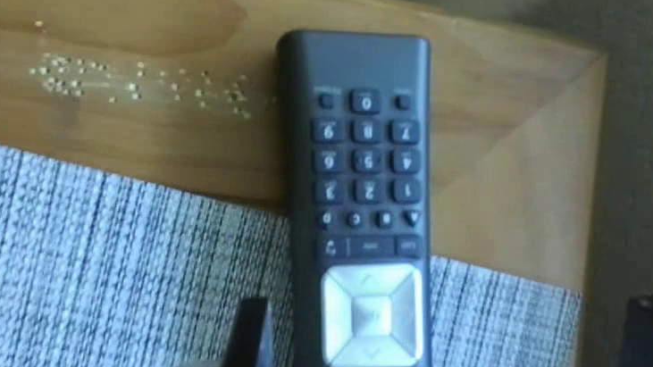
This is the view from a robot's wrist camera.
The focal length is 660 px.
Measure the straight-line distance from the point at <258, 256> to the point at <288, 66>. Give it in cm. Answer: As the crow flies, the point at <258, 256> to the point at <288, 66> is 6.8cm.
depth of the point at <286, 98>
Give it in cm. Answer: Seen from the camera, the point at <286, 98> lies at a depth of 21.8cm.
Find the distance between the dark remote control and the camera. Give it in cm. Answer: Seen from the camera, the dark remote control lies at a depth of 21.8cm.
